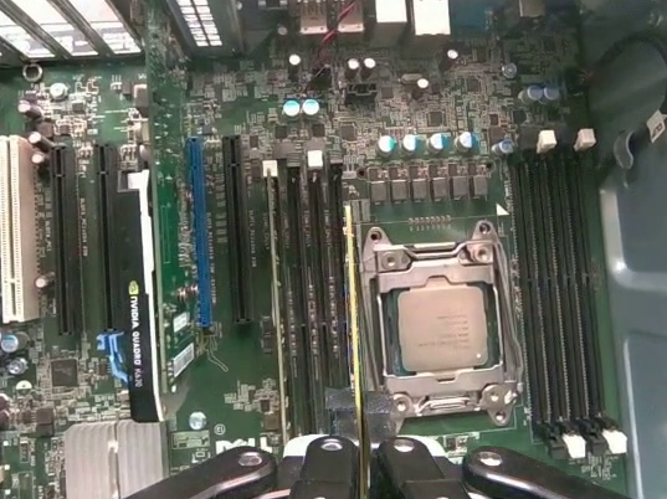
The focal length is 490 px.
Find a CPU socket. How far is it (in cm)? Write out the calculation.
Position in the image: (444, 350)
Edges: (436, 244), (446, 412)
Span in pixels = sqrt((446 - 436)^2 + (412 - 244)^2) = 168 px
Physical span: about 8.2 cm
Depth = focal length * physical span / span in pixels = 490 * 8.2 / 168 = 23.9 cm
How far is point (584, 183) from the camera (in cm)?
25.5
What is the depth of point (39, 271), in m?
0.231
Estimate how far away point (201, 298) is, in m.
0.232
